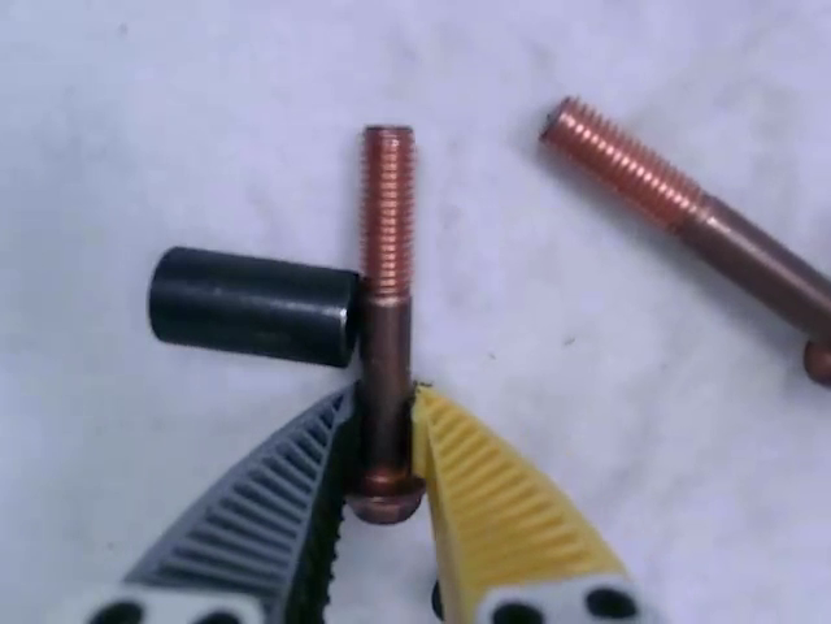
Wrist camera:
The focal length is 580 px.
Measured end to end, the loose sleeve is approximately 4 cm.
Width-wise, the loose sleeve comes in at 2 cm.
The depth of the held bolt is 11 cm.
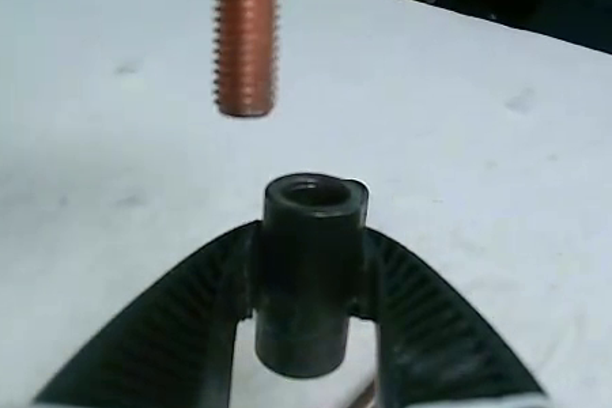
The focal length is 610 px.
Measured end to end, the upright black sleeve is approximately 4 cm.
Width-wise, the upright black sleeve comes in at 2 cm.
The depth of the upright black sleeve is 12 cm.
